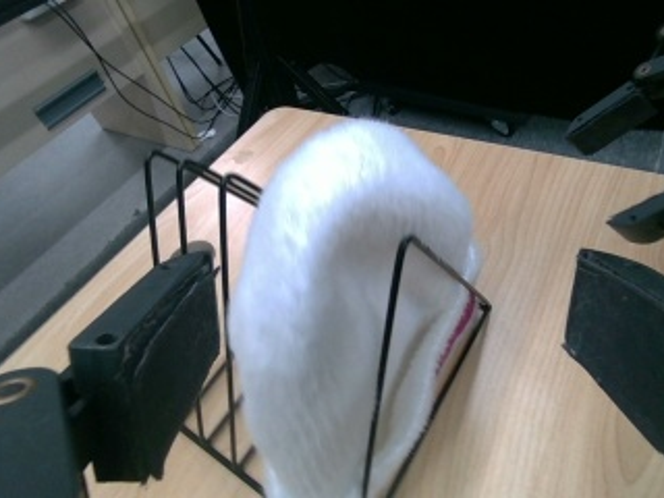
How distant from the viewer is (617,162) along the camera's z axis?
115.5cm

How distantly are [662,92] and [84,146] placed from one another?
200.4cm

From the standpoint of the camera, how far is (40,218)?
1564 millimetres

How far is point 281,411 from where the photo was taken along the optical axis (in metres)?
0.170

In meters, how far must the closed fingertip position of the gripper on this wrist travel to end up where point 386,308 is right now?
0.067

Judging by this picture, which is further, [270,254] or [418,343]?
[418,343]

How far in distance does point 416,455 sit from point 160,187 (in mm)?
1443

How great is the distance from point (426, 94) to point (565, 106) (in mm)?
421

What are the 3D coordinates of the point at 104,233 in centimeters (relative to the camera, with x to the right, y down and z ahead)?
(-71.9, -4.9, 144.4)

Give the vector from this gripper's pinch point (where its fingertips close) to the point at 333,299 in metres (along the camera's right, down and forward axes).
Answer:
(-0.012, 0.011, 0.048)

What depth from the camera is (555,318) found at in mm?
319

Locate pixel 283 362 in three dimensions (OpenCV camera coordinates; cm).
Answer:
(-1.7, 4.0, 16.0)

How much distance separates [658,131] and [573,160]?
1.043m

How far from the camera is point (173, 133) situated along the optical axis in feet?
5.305

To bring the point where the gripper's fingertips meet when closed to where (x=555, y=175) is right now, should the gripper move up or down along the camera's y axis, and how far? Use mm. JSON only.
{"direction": "up", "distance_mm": 75}

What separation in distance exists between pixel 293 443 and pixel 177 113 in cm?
155.5

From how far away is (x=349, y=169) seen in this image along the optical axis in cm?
15.8

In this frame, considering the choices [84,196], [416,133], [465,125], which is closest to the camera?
[416,133]

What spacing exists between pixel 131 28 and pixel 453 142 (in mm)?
1258

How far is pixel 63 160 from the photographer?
1783mm

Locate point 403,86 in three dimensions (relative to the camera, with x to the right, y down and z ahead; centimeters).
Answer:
(23.6, -53.5, 147.2)

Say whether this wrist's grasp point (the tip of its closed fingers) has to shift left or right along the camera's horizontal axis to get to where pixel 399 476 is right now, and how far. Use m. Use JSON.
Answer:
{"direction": "right", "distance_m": 0.029}

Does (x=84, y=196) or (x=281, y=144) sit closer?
(x=281, y=144)

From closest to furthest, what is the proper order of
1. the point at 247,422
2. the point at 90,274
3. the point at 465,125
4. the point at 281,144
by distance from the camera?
the point at 247,422
the point at 281,144
the point at 90,274
the point at 465,125

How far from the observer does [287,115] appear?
573mm

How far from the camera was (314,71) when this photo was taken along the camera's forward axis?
1.696 m
